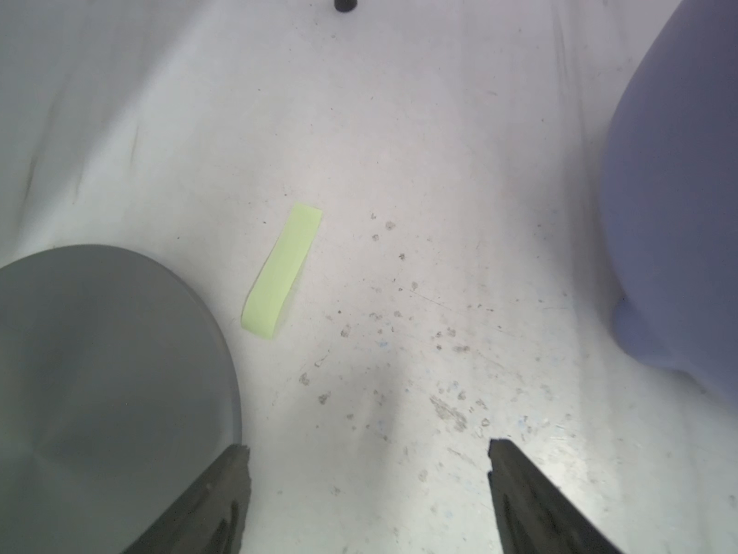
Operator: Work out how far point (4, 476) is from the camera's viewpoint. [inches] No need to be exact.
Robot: Close to 5 in.
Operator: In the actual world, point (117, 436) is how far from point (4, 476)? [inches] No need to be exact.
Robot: 2 in or so.
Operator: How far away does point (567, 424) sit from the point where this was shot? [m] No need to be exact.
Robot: The camera is 0.15 m from point (567, 424).
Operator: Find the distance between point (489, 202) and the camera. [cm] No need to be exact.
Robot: Approximately 18 cm.
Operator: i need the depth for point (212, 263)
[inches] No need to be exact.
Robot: Roughly 7 in.
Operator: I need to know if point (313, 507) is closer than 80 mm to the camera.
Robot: no
